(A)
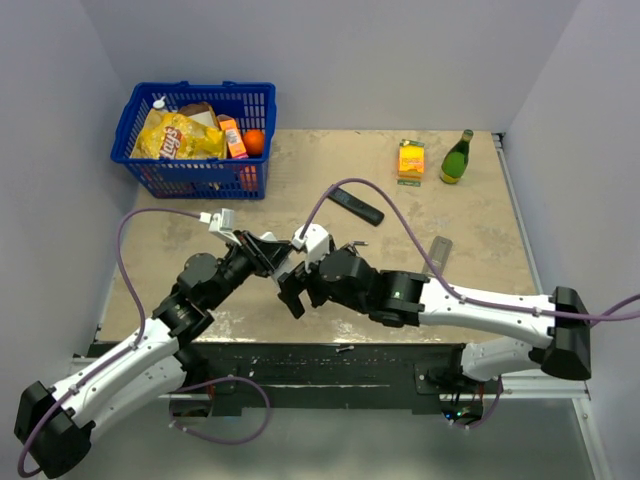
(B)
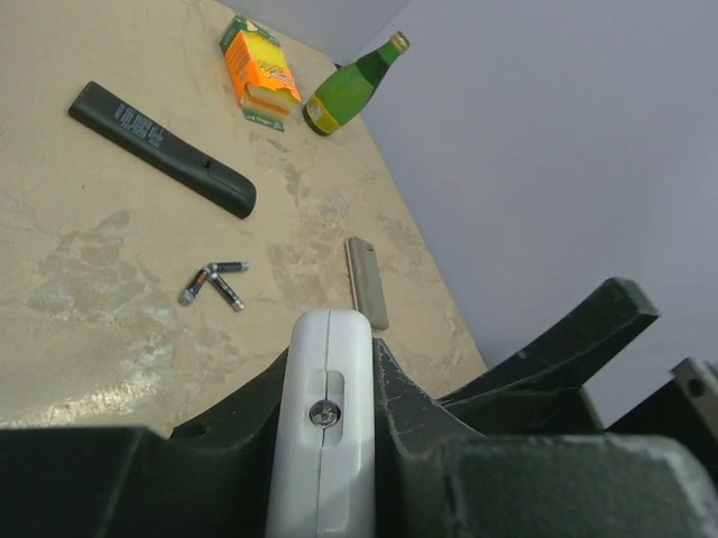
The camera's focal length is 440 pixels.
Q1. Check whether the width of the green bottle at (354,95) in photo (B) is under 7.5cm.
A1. yes

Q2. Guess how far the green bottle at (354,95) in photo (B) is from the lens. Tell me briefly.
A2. About 64.1cm from the camera.

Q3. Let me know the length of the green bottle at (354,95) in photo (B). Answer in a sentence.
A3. It comes to about 18.5cm.

